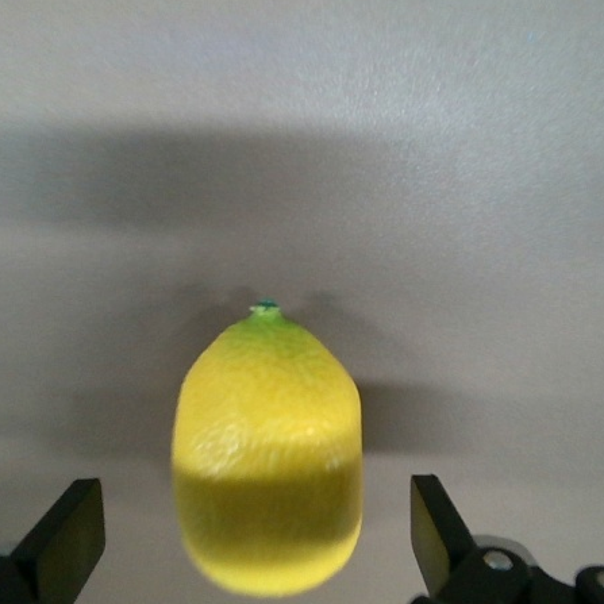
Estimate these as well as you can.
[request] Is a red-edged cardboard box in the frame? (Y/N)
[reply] N
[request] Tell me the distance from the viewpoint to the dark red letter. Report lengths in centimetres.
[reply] I'd need a view that shows the dark red letter, and this one doesn't.
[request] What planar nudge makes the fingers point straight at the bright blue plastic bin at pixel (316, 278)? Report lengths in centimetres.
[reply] This image doesn't seem to have a bright blue plastic bin in it.
[request] what's the in-plane offset to the yellow lemon at pixel (266, 453) from the tool tip's line
Report lengths in centimetres.
[reply] Translate 0.4 centimetres to the right and 2.3 centimetres up.
